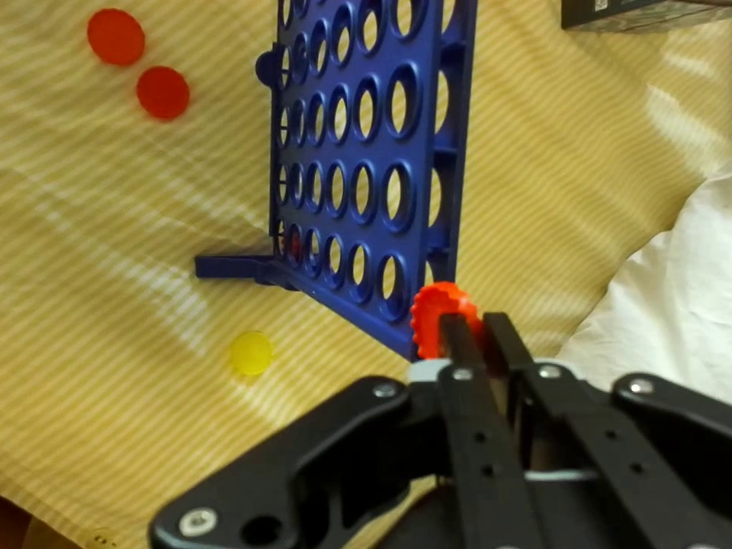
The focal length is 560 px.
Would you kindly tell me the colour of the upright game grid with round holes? The game grid is blue.
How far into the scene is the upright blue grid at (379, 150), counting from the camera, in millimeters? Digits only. 219
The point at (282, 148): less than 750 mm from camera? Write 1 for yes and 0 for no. 1
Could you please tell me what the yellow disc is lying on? The yellow disc is lying on a striped yellow cloth.
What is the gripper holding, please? A red disc with a ridged edge.
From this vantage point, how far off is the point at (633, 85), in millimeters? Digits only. 505
